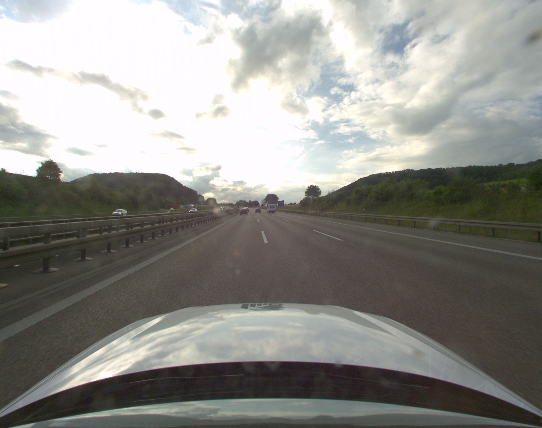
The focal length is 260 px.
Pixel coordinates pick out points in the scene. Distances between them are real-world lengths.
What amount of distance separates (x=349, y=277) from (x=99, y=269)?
611 centimetres

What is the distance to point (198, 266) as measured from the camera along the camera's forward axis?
6606 mm

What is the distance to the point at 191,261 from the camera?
24.0ft

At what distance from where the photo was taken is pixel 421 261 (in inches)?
279

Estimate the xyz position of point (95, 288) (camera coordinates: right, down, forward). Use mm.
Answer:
(-3350, 1402, 4757)

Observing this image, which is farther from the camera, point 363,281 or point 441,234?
point 441,234

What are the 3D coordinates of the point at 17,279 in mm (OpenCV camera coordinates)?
(-5439, 1384, 5252)

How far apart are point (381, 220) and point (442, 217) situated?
19.2 feet

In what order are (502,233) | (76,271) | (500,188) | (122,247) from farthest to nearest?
(500,188) > (502,233) > (122,247) > (76,271)

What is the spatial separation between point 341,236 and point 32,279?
11.7 m

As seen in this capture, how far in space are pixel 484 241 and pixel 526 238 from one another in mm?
2371

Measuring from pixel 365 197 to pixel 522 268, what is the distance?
120 feet

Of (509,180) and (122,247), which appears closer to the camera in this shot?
(122,247)

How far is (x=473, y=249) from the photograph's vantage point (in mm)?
9035

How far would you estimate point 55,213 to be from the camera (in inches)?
1638

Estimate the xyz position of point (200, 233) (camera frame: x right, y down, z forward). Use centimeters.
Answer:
(-427, 117, 1528)

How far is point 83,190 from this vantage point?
5283 centimetres

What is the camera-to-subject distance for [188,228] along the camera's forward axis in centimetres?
1861

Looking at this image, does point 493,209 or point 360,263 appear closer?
point 360,263

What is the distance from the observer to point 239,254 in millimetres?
8489

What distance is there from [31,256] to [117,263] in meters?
2.07

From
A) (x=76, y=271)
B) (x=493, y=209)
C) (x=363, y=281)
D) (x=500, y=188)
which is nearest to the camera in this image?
(x=363, y=281)

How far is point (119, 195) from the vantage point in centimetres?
7655
